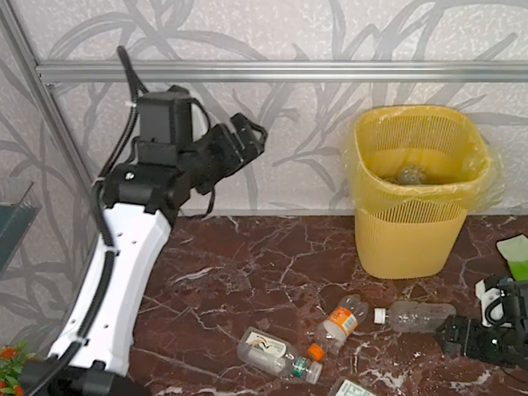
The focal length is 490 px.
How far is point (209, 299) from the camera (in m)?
1.080
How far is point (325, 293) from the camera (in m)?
1.092
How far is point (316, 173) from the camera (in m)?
1.197
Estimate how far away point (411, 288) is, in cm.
109.7
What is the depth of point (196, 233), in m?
1.207
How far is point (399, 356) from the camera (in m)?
0.989
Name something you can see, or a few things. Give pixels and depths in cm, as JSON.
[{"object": "clear bottle white cap", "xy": [412, 175], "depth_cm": 107.2}, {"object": "yellow ribbed plastic bin", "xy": [417, 170], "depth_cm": 108.0}, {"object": "yellow bin liner bag", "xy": [429, 150], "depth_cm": 109.8}]
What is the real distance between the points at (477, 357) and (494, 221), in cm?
54.1
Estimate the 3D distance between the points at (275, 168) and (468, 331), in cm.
62.3
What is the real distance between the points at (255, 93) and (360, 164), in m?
0.302
